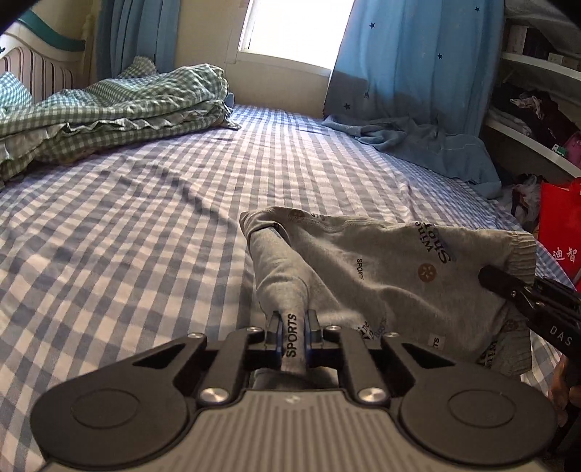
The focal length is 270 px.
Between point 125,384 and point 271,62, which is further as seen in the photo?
point 271,62

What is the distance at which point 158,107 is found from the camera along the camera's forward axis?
1.853 ft

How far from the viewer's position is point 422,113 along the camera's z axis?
49.21 inches

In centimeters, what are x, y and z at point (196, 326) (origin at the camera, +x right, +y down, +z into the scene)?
(-9.1, 7.1, 23.4)

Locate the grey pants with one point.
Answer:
(381, 276)

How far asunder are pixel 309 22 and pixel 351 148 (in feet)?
2.638

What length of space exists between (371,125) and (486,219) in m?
0.653

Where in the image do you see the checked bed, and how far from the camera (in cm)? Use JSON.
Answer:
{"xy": [127, 218], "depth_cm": 33.5}

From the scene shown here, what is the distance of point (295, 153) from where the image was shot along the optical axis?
0.703 meters

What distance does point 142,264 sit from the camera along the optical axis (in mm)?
275

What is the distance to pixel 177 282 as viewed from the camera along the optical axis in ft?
0.886

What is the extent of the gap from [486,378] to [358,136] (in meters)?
1.170

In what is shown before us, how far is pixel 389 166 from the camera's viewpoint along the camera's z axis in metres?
0.838

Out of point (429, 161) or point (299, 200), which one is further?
point (429, 161)

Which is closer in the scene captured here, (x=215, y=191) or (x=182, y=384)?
(x=182, y=384)

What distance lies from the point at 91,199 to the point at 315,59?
1.258 m

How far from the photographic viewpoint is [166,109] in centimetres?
58.5

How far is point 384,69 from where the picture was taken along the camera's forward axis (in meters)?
1.107

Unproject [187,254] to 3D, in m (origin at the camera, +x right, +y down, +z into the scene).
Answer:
(-0.128, 0.005, 0.309)
